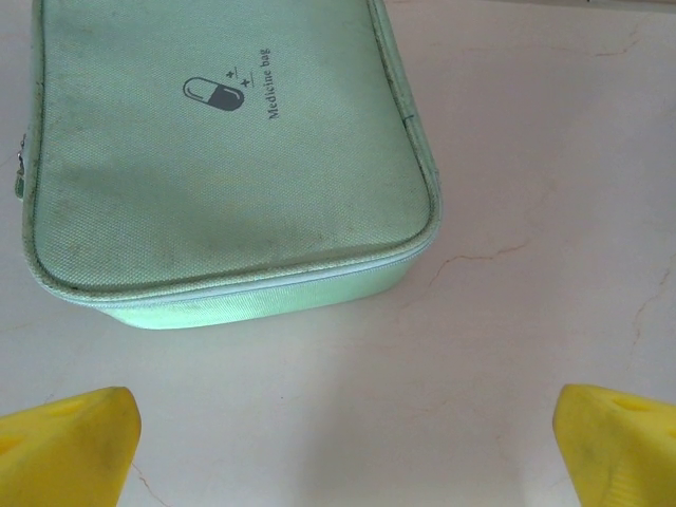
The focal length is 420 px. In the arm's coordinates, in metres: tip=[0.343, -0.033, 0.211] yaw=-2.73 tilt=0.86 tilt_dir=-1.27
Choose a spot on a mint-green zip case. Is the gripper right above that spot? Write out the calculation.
Mint-green zip case: at (212, 148)
Where the gripper would land: (308, 422)
Gap right in the picture ≈ -0.061 m
Gap up in the picture ≈ 0.143 m
Picture right, in the arm's axes = (cos(yaw), sin(yaw)) = (cos(-2.73), sin(-2.73)) = (-0.916, -0.400)
Picture up, in the arm's axes = (-sin(yaw), cos(yaw)) = (0.400, -0.916)
Move = gap right × picture right + gap up × picture up = -0.061 × (-0.916, -0.400) + 0.143 × (0.400, -0.916) = (0.113, -0.107) m
Goal = tip + move = (0.343, -0.033) + (0.113, -0.107) = (0.456, -0.140) m
Length of the move = √(0.113² + (-0.107)²) = 0.156 m
Lined up (within 0.02 m)? 0.156 ≥ 0.02, so no
